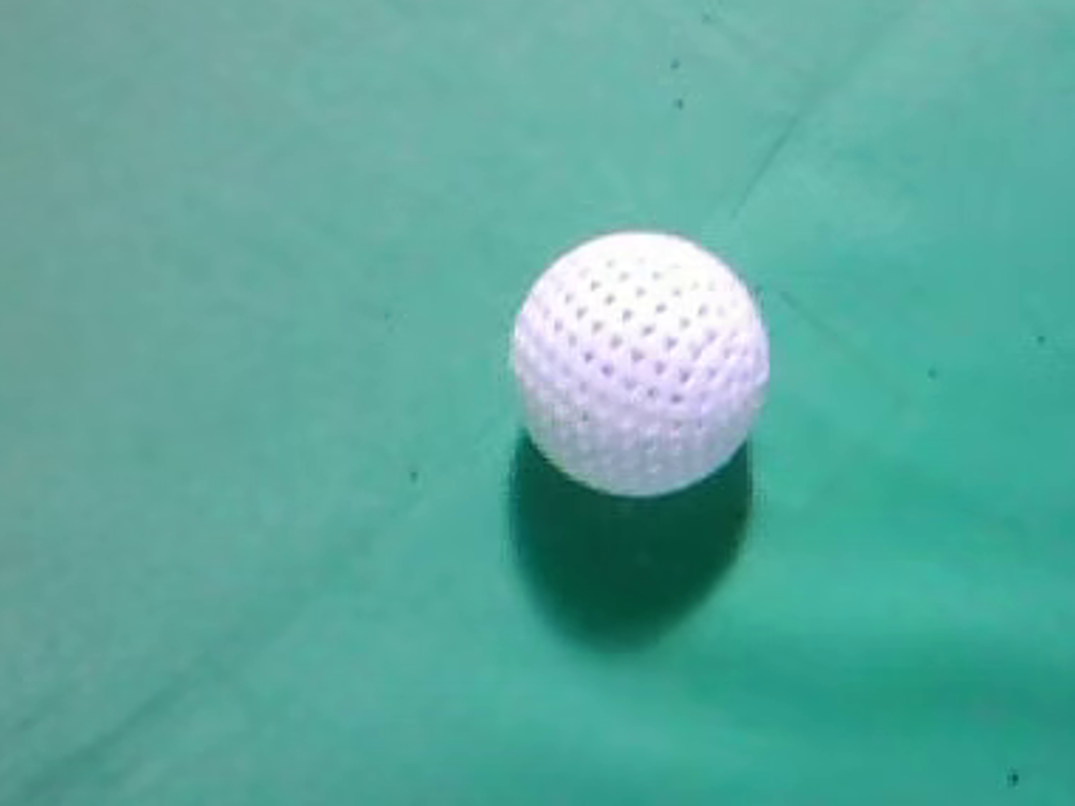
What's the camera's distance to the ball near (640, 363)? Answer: approx. 19.1cm
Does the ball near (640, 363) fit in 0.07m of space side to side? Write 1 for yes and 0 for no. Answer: 1
